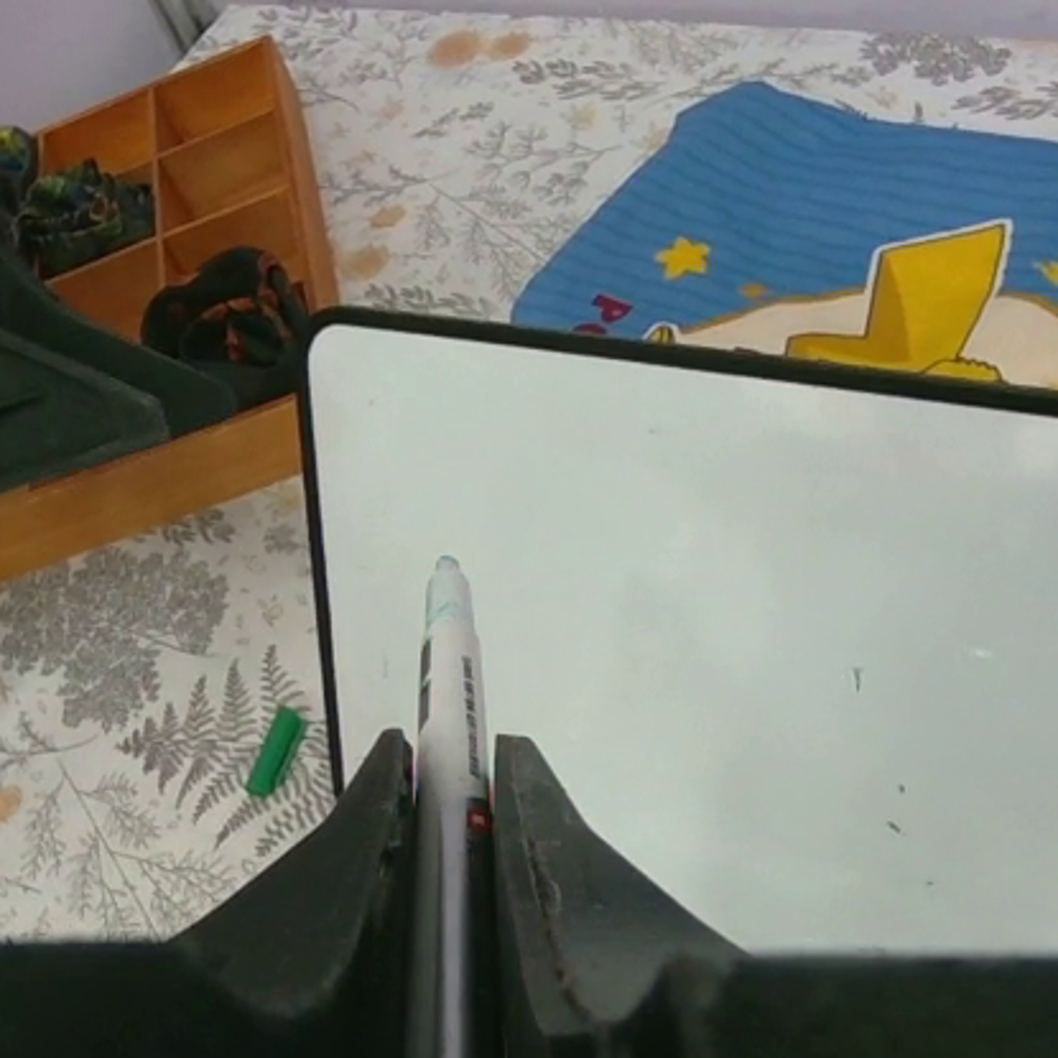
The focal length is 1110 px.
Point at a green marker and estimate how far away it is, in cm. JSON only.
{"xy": [279, 745], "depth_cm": 49.4}
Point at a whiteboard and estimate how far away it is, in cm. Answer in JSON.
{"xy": [931, 656], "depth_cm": 29.4}
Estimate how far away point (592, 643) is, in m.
0.350
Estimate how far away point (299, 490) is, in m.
0.578
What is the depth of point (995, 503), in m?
0.265
